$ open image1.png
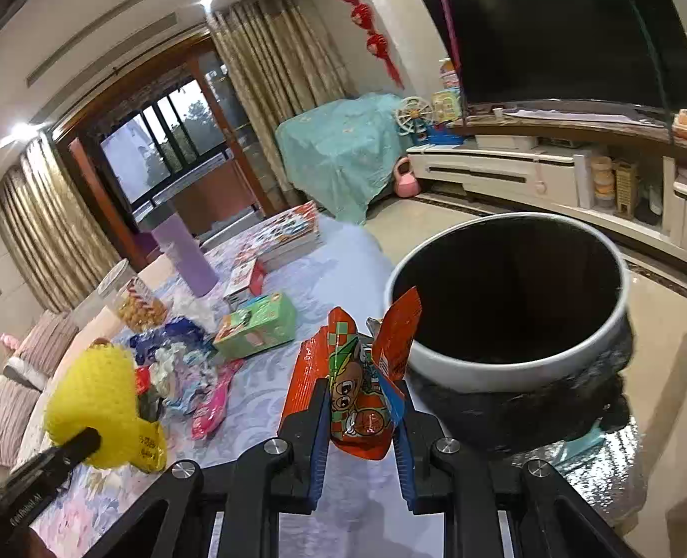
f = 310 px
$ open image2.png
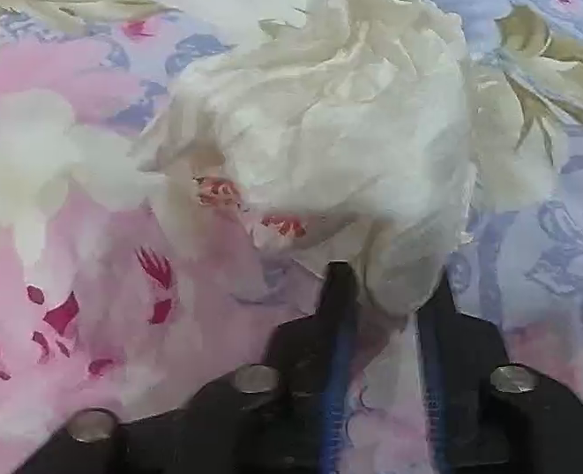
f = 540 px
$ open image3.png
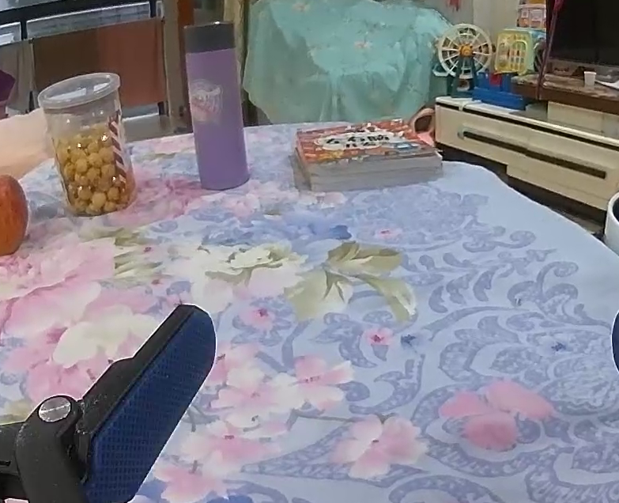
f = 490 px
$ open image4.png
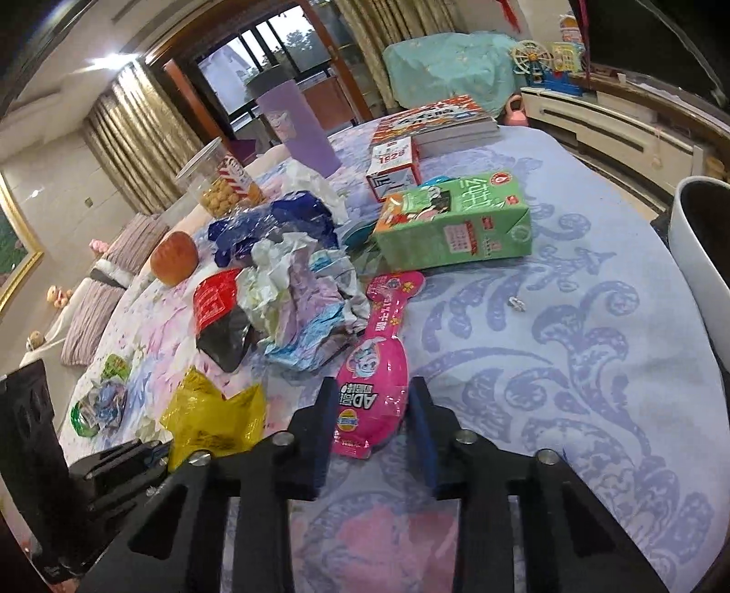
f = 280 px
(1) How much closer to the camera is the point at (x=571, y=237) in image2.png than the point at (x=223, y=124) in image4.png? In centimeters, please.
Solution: 215.0 cm.
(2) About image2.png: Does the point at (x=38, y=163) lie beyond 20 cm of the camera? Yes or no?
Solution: No.
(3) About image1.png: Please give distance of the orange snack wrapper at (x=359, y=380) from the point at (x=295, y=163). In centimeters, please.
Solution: 242.1 cm.
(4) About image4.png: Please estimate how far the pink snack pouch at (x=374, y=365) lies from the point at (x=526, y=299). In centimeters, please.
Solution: 8.0 cm.
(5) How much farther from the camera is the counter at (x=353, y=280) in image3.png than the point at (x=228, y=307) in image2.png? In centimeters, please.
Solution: 22.2 cm.
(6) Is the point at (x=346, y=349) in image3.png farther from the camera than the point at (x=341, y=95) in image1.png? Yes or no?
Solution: No.
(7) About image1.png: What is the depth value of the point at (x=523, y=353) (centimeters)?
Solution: 29.1 cm.
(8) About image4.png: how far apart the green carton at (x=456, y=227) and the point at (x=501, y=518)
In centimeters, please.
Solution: 12.9 cm.
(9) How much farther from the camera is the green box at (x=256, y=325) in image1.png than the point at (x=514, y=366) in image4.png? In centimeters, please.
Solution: 18.0 cm.
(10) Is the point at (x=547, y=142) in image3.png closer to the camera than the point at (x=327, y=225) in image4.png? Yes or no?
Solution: No.
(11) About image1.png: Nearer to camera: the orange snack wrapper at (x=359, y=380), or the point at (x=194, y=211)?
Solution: The orange snack wrapper at (x=359, y=380).
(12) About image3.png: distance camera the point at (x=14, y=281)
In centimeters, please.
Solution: 38.6 cm.
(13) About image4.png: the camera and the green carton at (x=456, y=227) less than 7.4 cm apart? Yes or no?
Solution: No.
